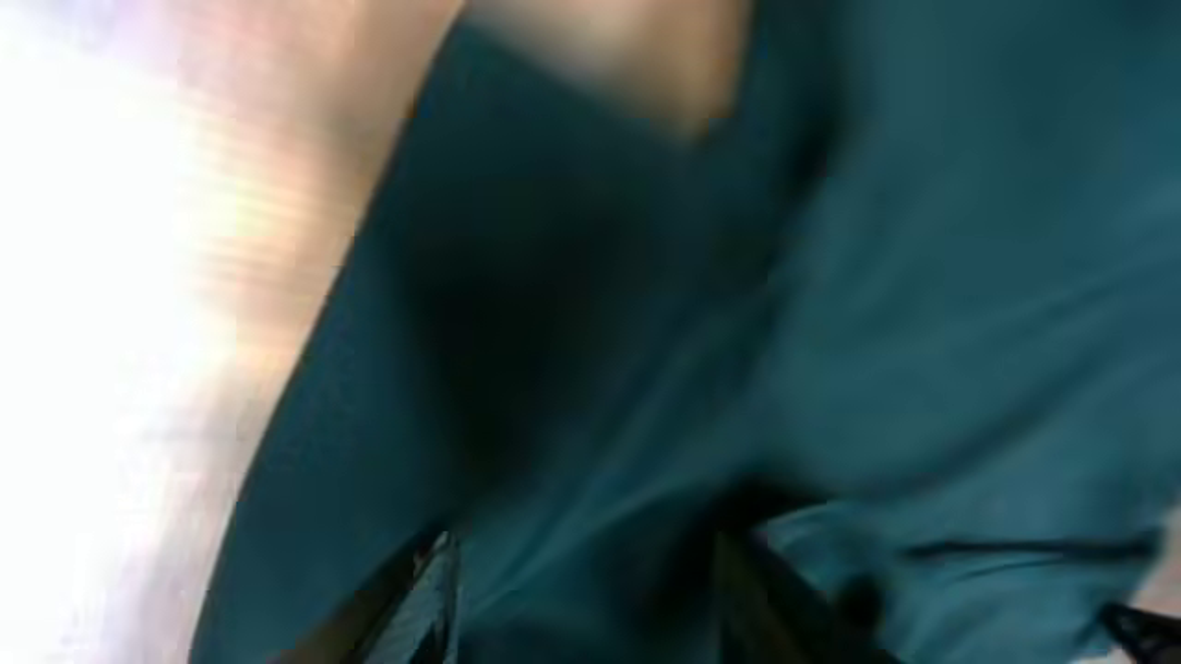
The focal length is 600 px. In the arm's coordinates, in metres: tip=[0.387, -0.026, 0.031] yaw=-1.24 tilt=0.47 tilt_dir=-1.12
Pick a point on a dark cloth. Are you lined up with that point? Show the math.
Dark cloth: pixel (886, 277)
Where the gripper would land: (511, 434)
Error right in the image: about 0.104 m
Error up in the image: about 0.022 m
Image right, in the arm's axes = (cos(yaw), sin(yaw)) = (cos(-1.24), sin(-1.24)) = (0.325, -0.946)
Image up, in the arm's axes = (-sin(yaw), cos(yaw)) = (0.946, 0.325)
Move = error right * image right + error up * image up = 0.104 * (0.325, -0.946) + 0.022 * (0.946, 0.325) = (0.055, -0.091) m
Target = tip + move = (0.387, -0.026) + (0.055, -0.091) = (0.442, -0.117) m
Distance to move = sqrt(0.055^2 + (-0.091)^2) = 0.106 m
Lined up (within 0.02 m)? 0.106 >= 0.02, so no
